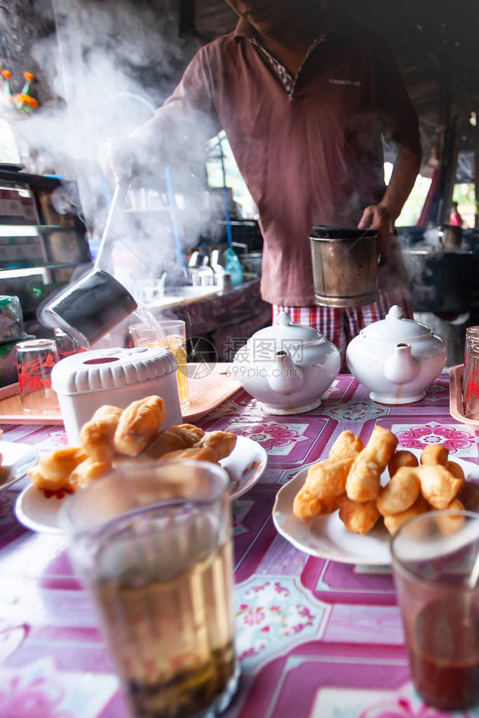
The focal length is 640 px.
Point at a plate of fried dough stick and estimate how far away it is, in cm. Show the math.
Pixel: (125, 454)
Endpoints: (30, 477), (257, 443)
Apparent size = sqrt((257 - 30)**2 + (477 - 443)**2) = 230 px
Physical size ~ 20.1 cm
Distance from the camera = focal length * physical size / apparent size = 640 * 20.1 / 230 = 55.9 cm
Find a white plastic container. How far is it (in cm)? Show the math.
Pixel: (113, 383)
Endpoints: (56, 391), (175, 374)
Apparent size = sqrt((175 - 56)**2 + (391 - 374)**2) = 120 px
Physical size ~ 13.0 cm
Distance from the camera = focal length * physical size / apparent size = 640 * 13.0 / 120 = 69.3 cm
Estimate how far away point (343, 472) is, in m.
0.518
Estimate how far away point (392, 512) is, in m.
0.491
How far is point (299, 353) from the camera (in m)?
0.803
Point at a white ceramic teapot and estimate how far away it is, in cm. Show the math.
Pixel: (287, 366)
Endpoints: (233, 369), (339, 364)
Apparent size = sqrt((339 - 233)**2 + (369 - 364)**2) = 106 px
Physical size ~ 13.5 cm
Distance from the camera = focal length * physical size / apparent size = 640 * 13.5 / 106 = 81.5 cm
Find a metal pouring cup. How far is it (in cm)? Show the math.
Pixel: (88, 307)
Endpoints: (39, 321), (130, 294)
Apparent size = sqrt((130 - 39)**2 + (321 - 294)**2) = 95 px
Physical size ~ 12.0 cm
Distance from the camera = focal length * physical size / apparent size = 640 * 12.0 / 95 = 80.8 cm
